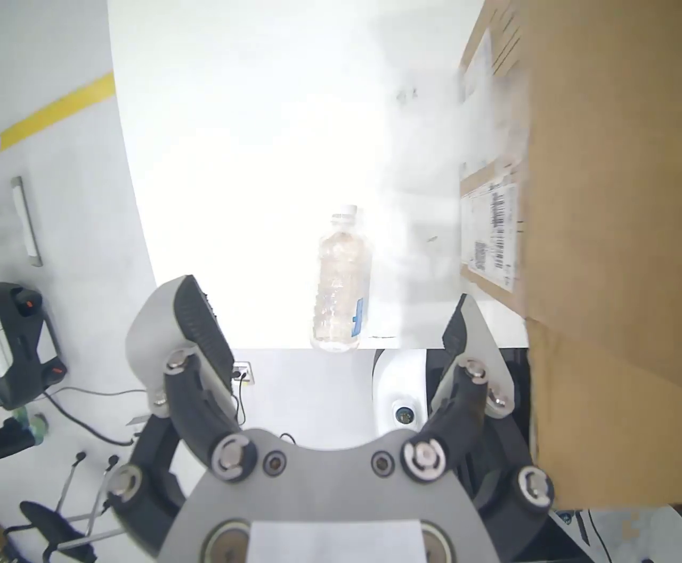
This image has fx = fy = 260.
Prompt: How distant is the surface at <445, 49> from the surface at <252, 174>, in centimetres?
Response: 27.0 cm

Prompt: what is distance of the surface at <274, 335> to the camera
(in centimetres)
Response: 39.1 cm

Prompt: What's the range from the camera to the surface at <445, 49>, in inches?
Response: 10.4 in

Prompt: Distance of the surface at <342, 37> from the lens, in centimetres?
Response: 28.3 cm

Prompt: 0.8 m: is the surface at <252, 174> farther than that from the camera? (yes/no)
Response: no

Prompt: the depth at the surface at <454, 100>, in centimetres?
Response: 27.5 cm

